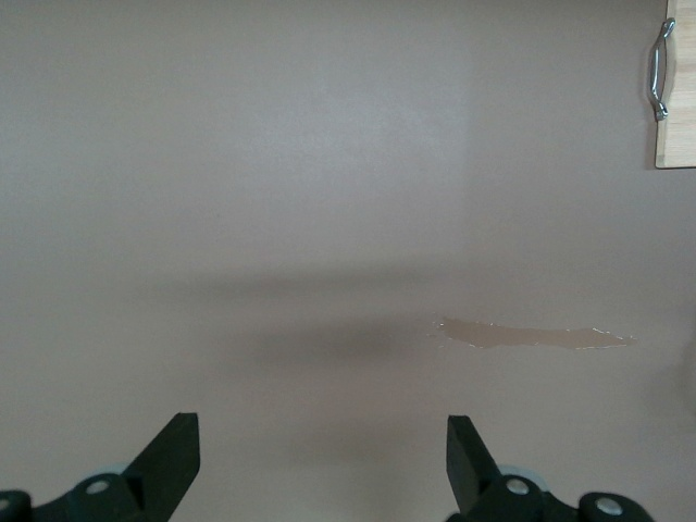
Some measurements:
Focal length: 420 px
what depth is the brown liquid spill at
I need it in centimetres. That's 58.0 cm.
